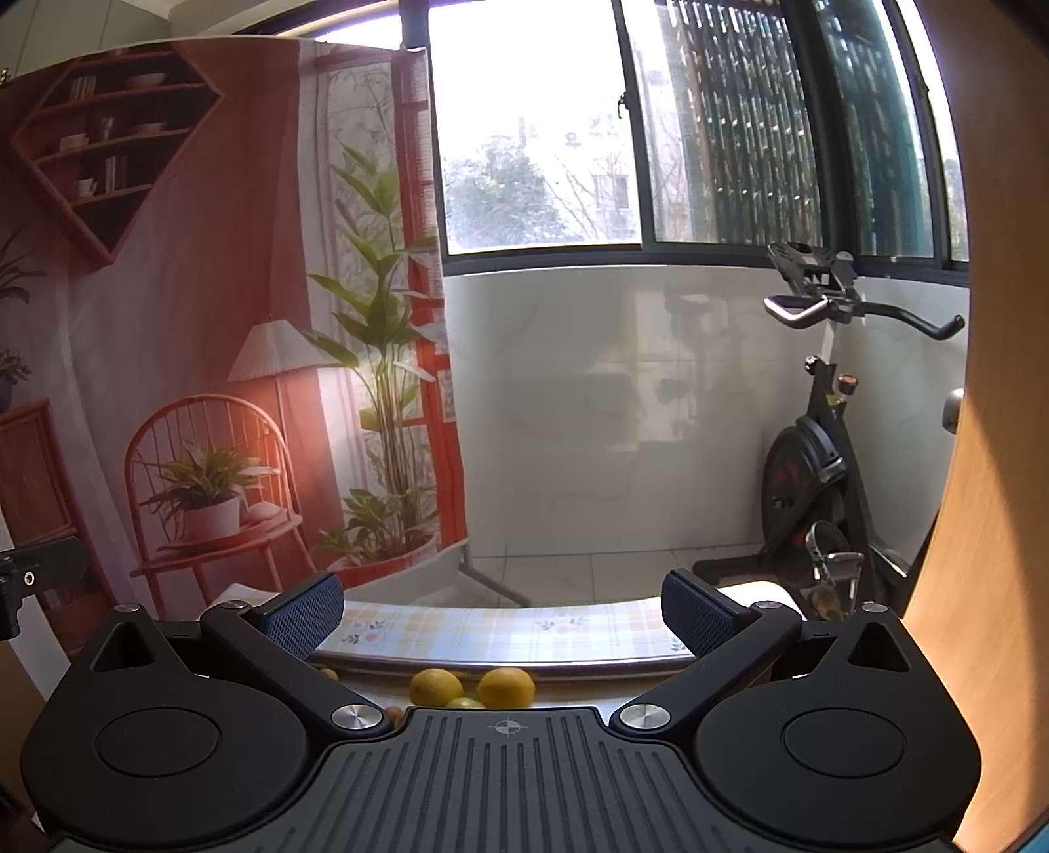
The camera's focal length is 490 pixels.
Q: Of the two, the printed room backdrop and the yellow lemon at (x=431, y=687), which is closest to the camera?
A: the yellow lemon
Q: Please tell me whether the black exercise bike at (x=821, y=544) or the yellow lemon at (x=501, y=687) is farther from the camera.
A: the black exercise bike
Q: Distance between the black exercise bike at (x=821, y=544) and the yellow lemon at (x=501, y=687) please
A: 69.9 centimeters
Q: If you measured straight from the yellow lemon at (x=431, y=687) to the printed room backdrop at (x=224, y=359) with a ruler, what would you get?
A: 84.4 centimeters
